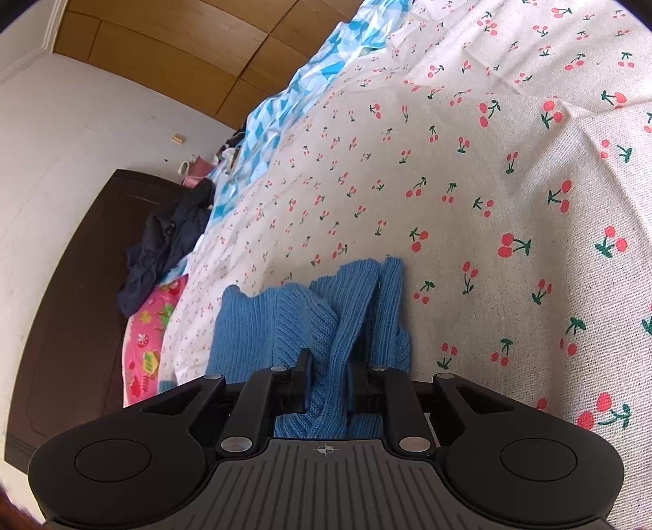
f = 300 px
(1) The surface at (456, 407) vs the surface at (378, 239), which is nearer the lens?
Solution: the surface at (456, 407)
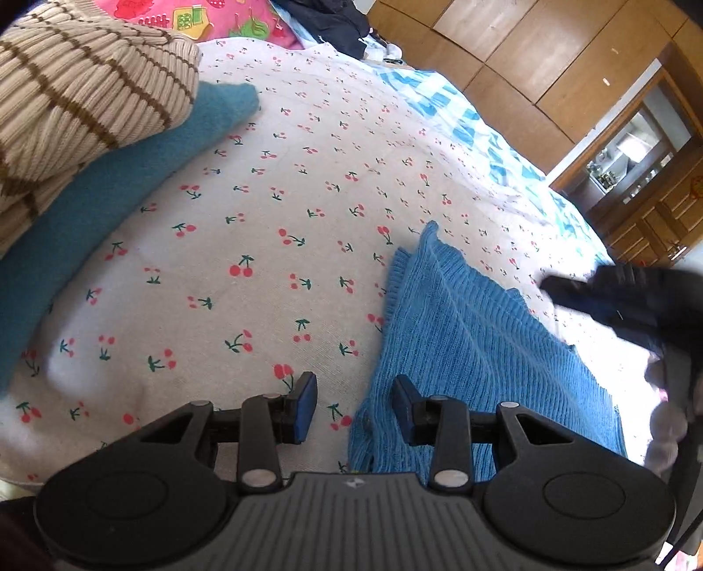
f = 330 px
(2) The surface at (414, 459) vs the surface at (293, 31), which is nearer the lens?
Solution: the surface at (414, 459)
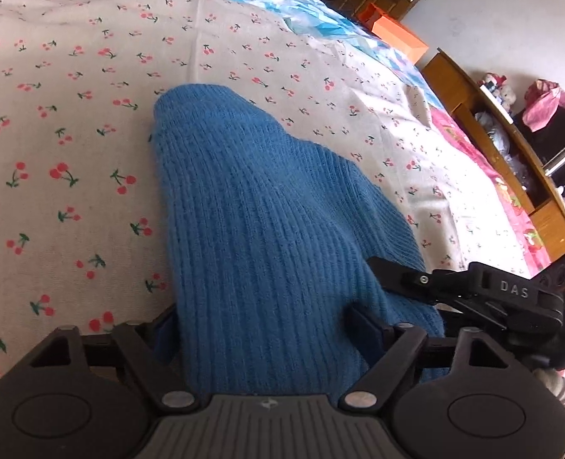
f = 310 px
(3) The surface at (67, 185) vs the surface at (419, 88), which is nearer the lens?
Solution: the surface at (67, 185)
